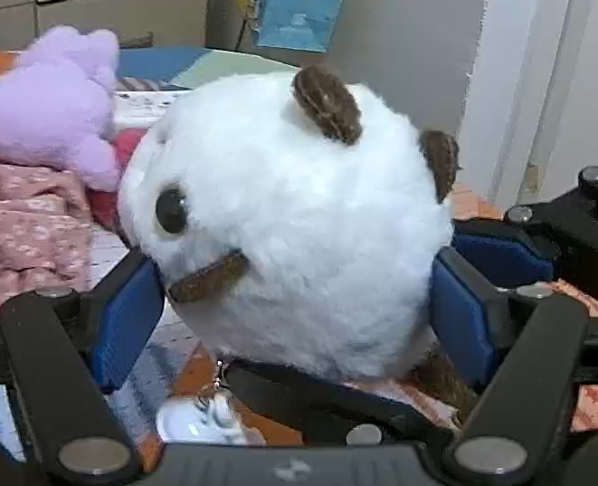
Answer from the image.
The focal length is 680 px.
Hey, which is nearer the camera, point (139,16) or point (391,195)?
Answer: point (391,195)
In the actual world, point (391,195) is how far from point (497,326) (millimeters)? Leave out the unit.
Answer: 39
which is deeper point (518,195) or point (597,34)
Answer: point (518,195)
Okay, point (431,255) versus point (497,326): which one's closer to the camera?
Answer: point (497,326)
